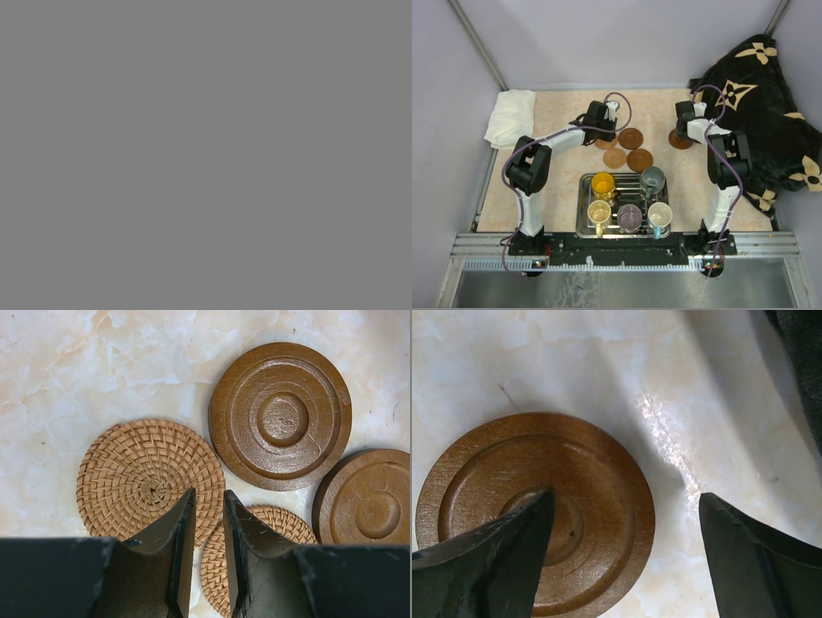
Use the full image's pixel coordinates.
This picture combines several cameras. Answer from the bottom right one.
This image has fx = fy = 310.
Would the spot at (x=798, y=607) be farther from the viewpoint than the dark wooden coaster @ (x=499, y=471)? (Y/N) N
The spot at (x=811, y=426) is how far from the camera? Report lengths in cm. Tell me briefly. The spot at (x=811, y=426) is at a depth of 14.3 cm.
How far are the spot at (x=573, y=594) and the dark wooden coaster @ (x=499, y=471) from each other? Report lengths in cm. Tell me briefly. The 3D distance between the spot at (x=573, y=594) and the dark wooden coaster @ (x=499, y=471) comes to 7.5 cm.
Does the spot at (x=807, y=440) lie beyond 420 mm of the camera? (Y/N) N
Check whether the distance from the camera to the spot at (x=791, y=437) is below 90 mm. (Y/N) N
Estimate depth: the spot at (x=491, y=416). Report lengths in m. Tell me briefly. Relative to the camera, the spot at (x=491, y=416) sits at a depth of 0.148 m.
